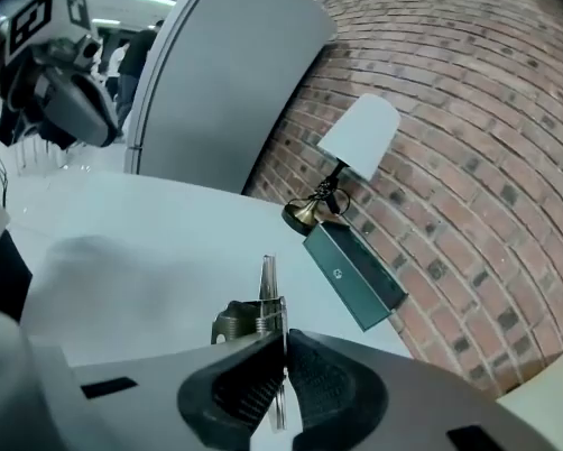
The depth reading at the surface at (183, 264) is 8.5in.
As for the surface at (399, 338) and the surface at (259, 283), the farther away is the surface at (399, 338).
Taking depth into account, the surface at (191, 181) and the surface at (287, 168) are 17.3in apart.
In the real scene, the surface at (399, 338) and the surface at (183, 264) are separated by 19.1in, point to point.
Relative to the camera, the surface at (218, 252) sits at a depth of 10.4in.
